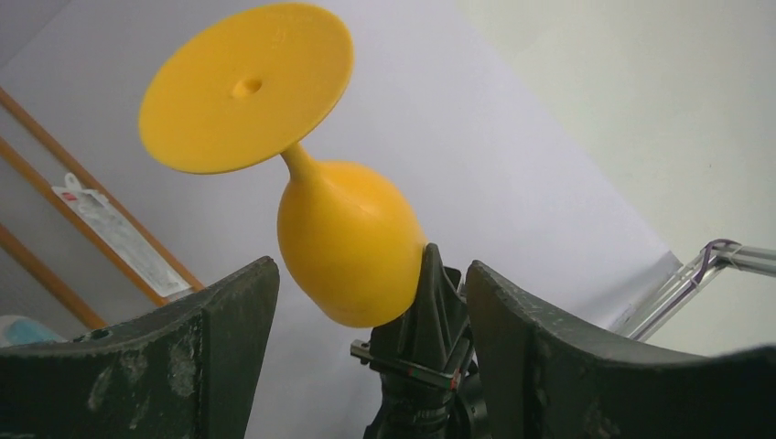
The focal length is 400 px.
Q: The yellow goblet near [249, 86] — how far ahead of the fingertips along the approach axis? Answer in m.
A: 0.03 m in the pointing direction.
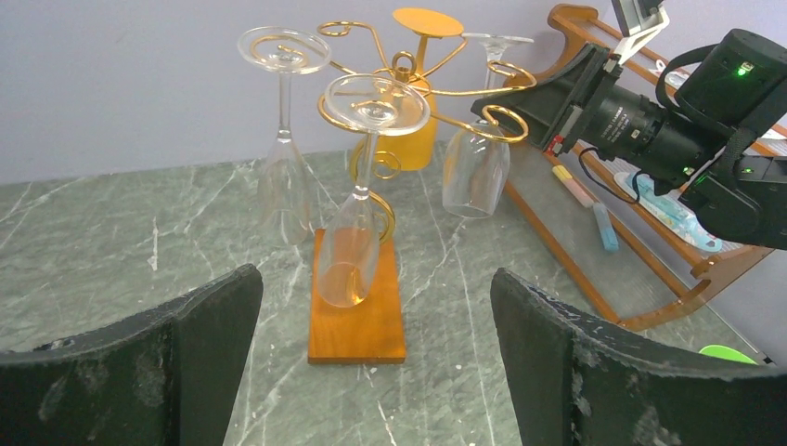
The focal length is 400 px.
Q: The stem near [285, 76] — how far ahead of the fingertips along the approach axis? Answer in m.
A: 0.21 m in the pointing direction.
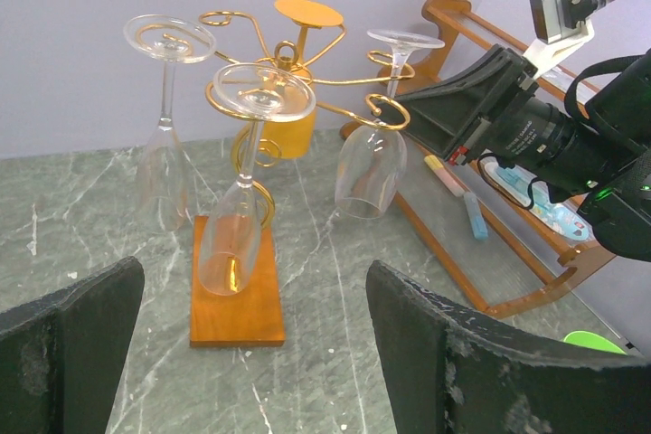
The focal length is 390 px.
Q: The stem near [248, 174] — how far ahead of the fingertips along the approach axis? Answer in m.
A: 0.14 m in the pointing direction.
